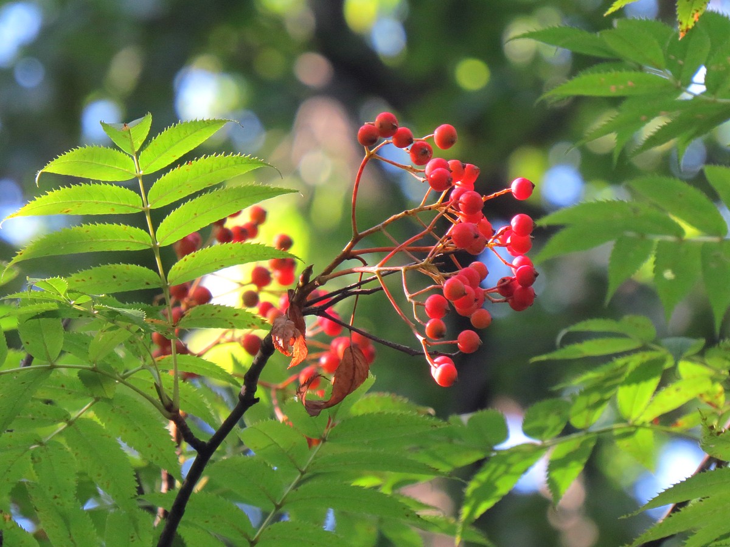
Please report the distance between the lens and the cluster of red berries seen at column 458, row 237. 364mm, roughly.
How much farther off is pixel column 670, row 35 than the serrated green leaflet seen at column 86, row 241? 112mm, approximately.
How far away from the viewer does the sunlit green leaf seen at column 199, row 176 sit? Roughly 382mm from the viewpoint.
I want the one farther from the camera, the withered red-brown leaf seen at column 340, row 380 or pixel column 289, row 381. Farther: pixel column 289, row 381
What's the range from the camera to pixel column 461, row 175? 392mm from the camera.
